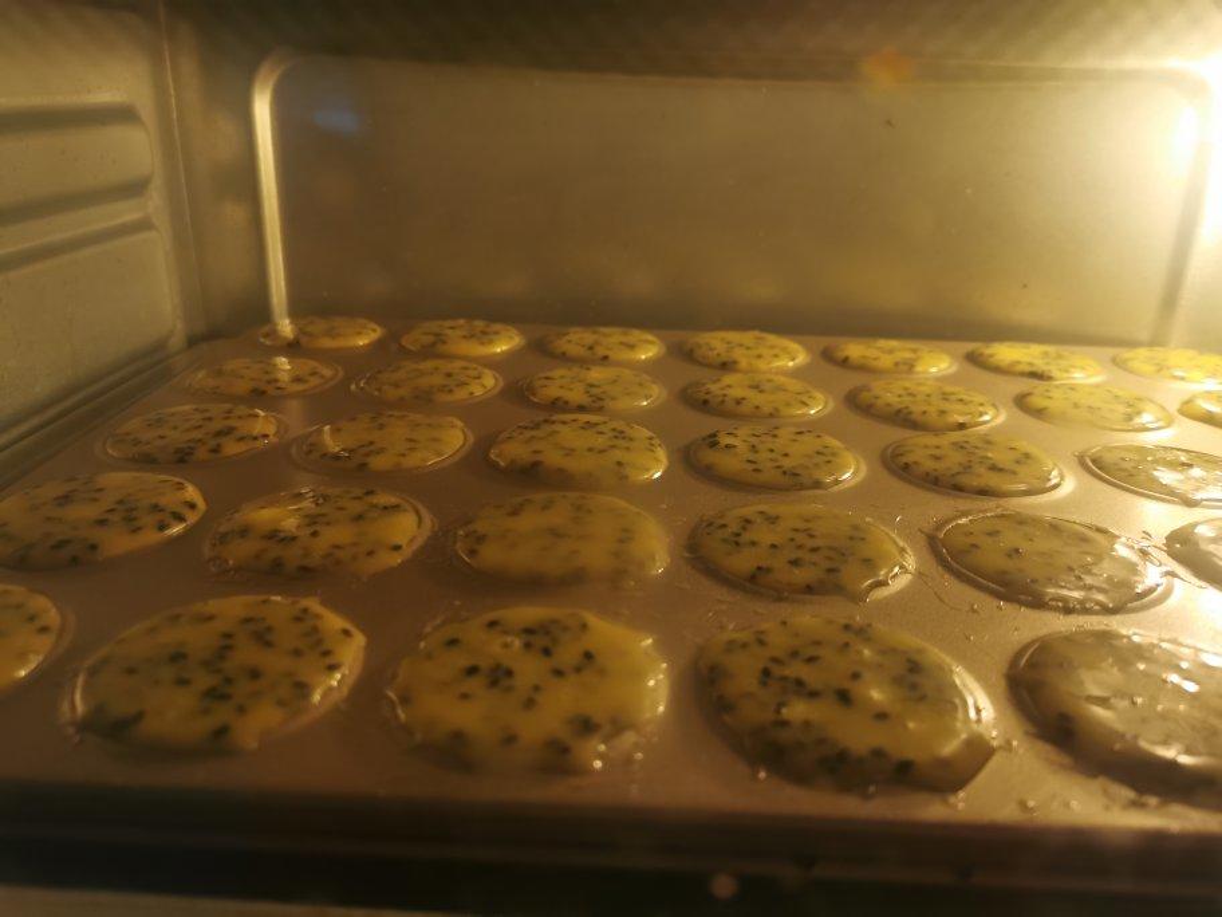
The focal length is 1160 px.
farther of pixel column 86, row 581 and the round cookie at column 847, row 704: pixel column 86, row 581
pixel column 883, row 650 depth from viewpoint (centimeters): 18.2
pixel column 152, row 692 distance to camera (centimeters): 16.8
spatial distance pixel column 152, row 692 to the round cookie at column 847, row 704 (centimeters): 10.2
